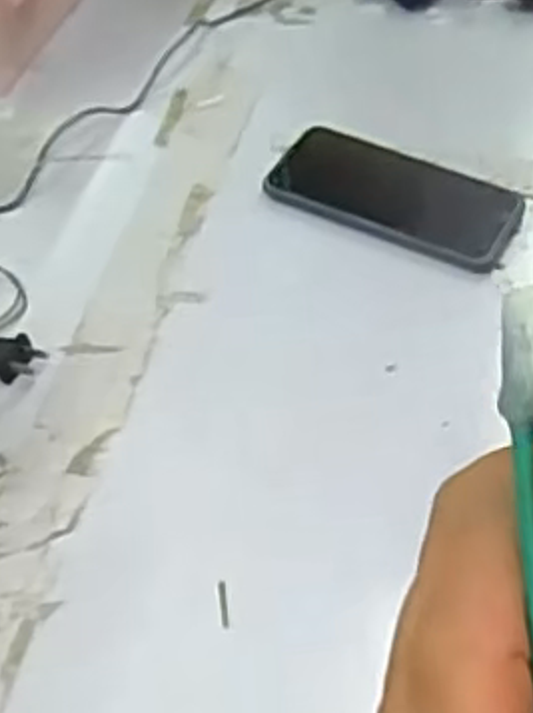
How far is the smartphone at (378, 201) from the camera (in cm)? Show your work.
Opposite edges: (280, 158), (511, 239)
Actual span parallel to the image plane ≈ 15.9 cm
Apparent span = √((511 - 280)² + (239 - 158)²) = 245 px
Focal length ≈ 1120 px
Distance = focal length × actual span / apparent span = 1120 × 15.9 / 245 = 72.7 cm
